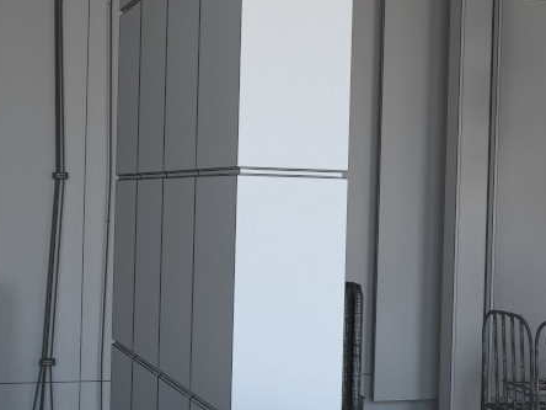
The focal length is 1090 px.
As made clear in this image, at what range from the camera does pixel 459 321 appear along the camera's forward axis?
719 centimetres

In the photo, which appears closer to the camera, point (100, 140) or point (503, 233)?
point (100, 140)

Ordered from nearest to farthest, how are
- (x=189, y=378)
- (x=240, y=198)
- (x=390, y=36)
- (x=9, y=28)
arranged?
(x=240, y=198) < (x=189, y=378) < (x=9, y=28) < (x=390, y=36)

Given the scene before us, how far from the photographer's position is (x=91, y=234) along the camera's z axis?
7.00 meters

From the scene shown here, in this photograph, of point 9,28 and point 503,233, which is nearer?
point 9,28

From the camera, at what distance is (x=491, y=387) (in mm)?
7790

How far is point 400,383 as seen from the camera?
7553mm

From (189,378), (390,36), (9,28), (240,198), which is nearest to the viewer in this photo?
(240,198)

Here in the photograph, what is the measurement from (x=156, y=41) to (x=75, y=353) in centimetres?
296

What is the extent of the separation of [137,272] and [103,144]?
89.0 inches

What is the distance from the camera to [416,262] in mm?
7581

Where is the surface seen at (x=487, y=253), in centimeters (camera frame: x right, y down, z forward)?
(141, 32, 724)

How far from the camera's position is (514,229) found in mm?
7834

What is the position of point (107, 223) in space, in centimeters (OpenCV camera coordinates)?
(-106, 12, 698)

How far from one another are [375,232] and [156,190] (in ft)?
10.9

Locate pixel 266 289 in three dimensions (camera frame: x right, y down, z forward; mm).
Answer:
(-23, 278, 3569)

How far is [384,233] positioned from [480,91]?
3.76 feet

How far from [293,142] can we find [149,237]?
51.6 inches

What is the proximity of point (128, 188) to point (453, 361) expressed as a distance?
2.91 metres

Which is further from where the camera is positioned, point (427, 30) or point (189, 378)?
point (427, 30)

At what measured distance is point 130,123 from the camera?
16.8 feet

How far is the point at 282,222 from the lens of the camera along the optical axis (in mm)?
3583

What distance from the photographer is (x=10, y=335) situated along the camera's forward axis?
684cm
